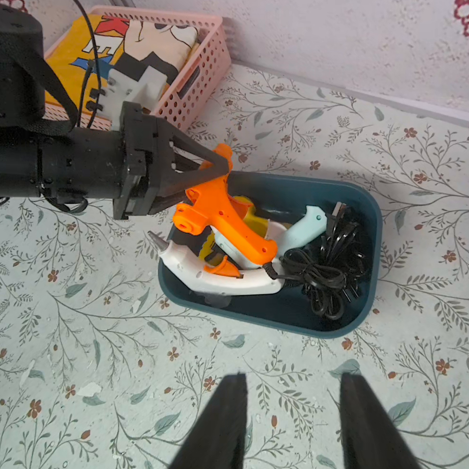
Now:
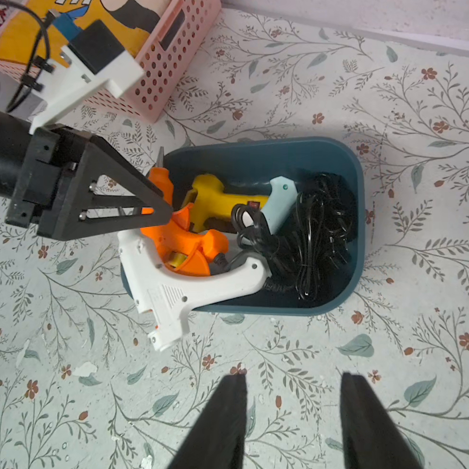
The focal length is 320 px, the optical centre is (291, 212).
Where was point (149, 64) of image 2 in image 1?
[167, 111]
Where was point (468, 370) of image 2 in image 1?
[443, 392]
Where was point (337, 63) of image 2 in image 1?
[332, 118]
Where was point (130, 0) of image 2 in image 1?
[152, 54]
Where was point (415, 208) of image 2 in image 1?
[398, 248]
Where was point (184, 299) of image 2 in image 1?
moved
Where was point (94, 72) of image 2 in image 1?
moved
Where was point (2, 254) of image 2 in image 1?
[11, 277]
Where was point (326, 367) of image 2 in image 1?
[318, 389]
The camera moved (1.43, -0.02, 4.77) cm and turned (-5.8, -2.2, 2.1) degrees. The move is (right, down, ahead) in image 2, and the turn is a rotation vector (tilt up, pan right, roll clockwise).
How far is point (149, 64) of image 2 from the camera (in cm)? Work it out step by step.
Match in image 1: (167, 111)
Lens distortion: small, but non-square pixels can throw off triangulation
Depth ≈ 45.1 cm
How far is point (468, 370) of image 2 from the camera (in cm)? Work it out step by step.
Match in image 1: (443, 392)
Lens distortion: small, but non-square pixels can throw off triangulation
Depth ≈ 28.0 cm
